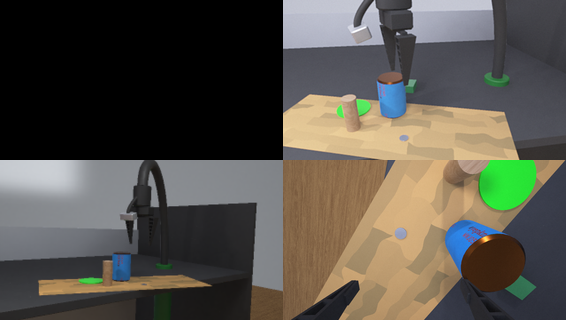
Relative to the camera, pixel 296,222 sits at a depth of 1074 millimetres.
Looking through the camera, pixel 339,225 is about 1091 millimetres away.
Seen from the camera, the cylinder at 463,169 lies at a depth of 135 millimetres.
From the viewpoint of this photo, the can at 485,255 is 140 millimetres away.
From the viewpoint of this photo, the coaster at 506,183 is 219 millimetres away.
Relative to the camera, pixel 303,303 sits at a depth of 1307 millimetres.
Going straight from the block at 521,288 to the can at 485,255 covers 189 millimetres.
